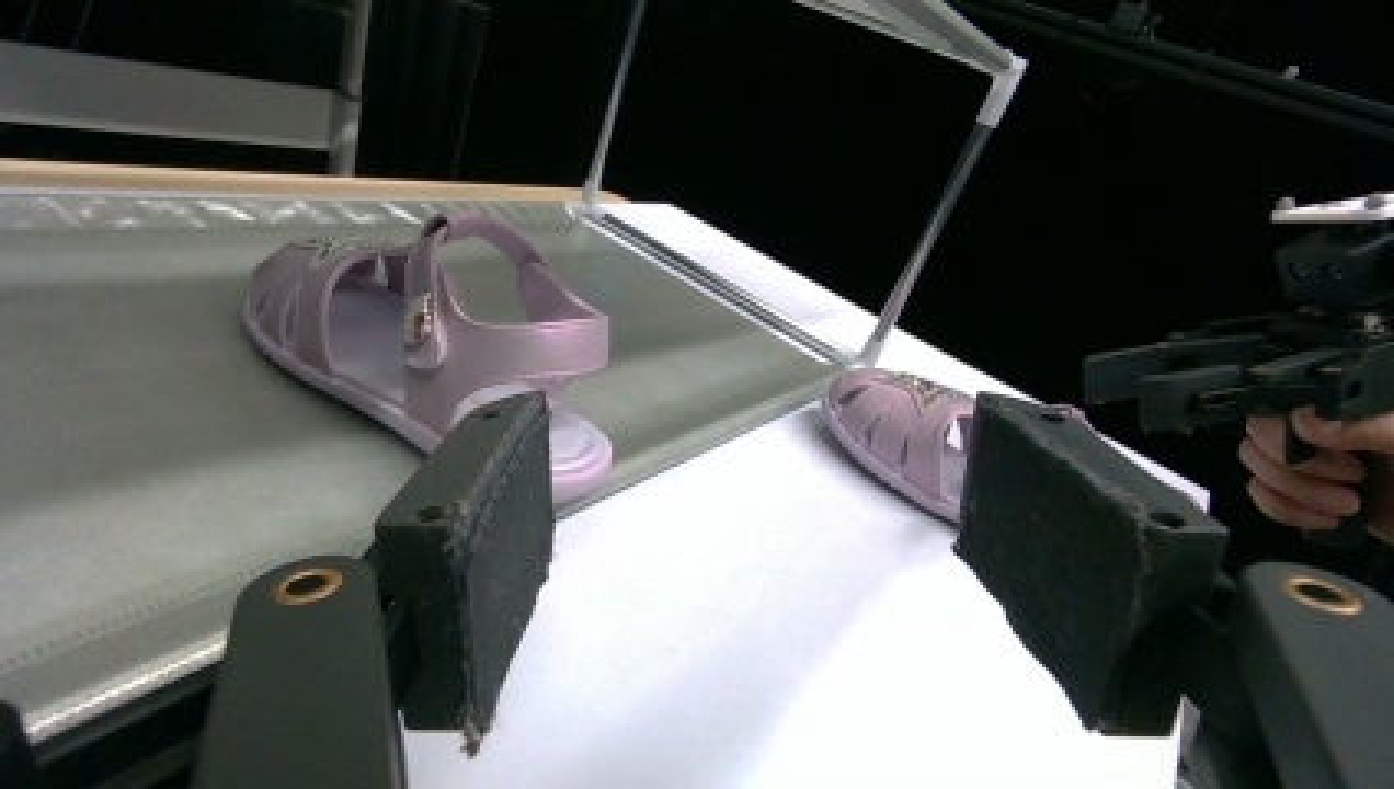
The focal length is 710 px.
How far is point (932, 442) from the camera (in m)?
0.32
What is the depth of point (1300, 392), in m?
0.29
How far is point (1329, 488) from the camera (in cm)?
32.9
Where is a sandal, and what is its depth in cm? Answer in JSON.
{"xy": [356, 320], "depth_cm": 28.4}
